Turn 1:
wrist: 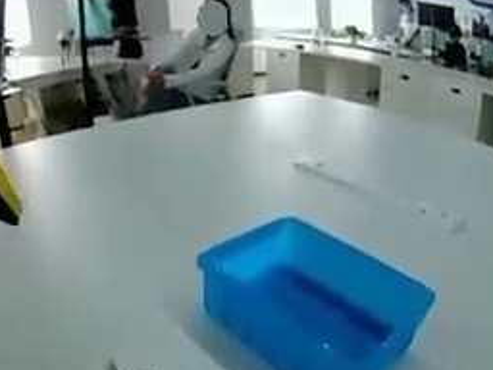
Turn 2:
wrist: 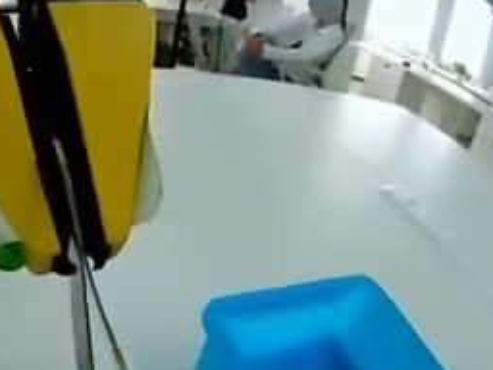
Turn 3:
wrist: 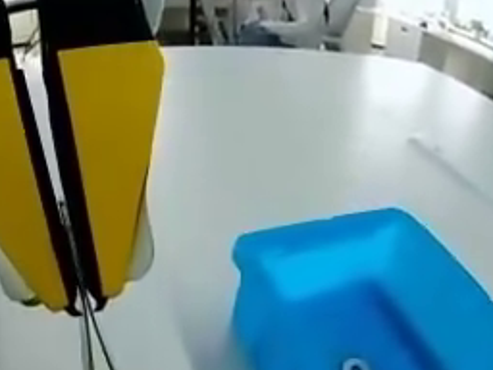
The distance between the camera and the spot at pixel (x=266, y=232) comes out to 20 centimetres.
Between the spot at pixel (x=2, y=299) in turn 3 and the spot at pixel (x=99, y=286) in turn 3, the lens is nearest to the spot at pixel (x=99, y=286) in turn 3.
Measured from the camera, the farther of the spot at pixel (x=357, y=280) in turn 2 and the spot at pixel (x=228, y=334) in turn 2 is the spot at pixel (x=357, y=280) in turn 2.
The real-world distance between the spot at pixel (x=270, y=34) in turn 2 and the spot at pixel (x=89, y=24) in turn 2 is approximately 233 centimetres.
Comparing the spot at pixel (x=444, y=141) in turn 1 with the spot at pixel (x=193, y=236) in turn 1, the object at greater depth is the spot at pixel (x=444, y=141) in turn 1.
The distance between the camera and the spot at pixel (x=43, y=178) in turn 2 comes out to 6 centimetres.
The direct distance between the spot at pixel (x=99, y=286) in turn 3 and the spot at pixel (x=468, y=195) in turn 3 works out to 44 centimetres.
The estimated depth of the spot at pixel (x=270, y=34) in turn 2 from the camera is 225 centimetres.
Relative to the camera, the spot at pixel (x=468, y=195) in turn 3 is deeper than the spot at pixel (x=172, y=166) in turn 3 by 6 centimetres.
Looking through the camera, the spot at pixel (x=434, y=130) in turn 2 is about 105 centimetres away.
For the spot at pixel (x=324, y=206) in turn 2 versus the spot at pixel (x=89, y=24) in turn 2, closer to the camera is the spot at pixel (x=89, y=24) in turn 2.
